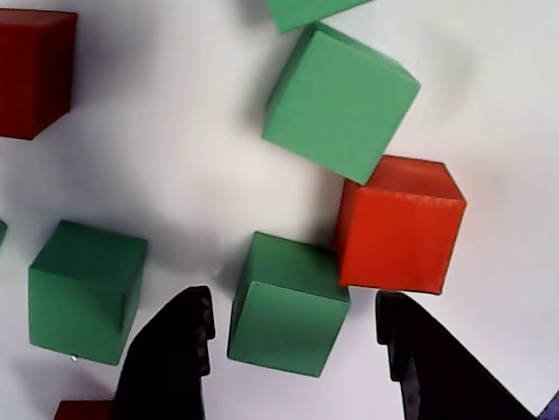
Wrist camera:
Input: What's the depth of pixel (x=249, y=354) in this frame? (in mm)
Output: Approximately 99 mm
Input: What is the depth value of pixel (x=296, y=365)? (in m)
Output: Approximately 0.101 m
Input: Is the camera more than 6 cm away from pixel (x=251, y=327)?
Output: Yes
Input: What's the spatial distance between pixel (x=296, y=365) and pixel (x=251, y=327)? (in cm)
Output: Approximately 1.4 cm
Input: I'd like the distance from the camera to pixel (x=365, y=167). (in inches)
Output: Approximately 3.4 in
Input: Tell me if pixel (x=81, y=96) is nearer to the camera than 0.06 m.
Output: No
